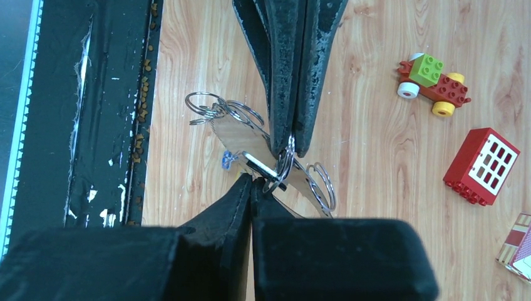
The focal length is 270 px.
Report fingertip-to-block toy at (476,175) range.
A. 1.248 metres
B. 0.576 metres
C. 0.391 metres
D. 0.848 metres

C

